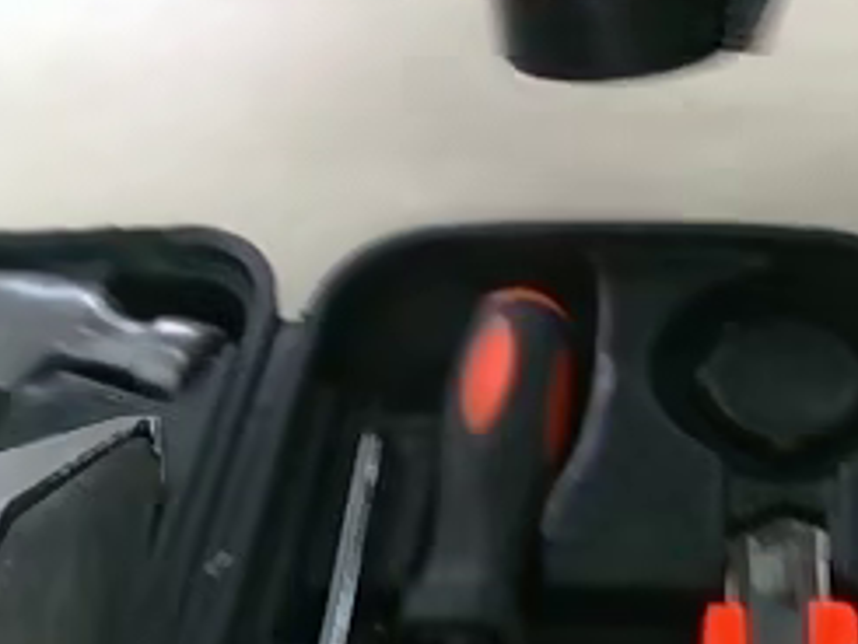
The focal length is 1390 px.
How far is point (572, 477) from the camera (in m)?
0.279
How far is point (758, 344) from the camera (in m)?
0.303
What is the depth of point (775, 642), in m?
0.251
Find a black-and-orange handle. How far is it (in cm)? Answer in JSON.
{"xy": [509, 407], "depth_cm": 28.6}
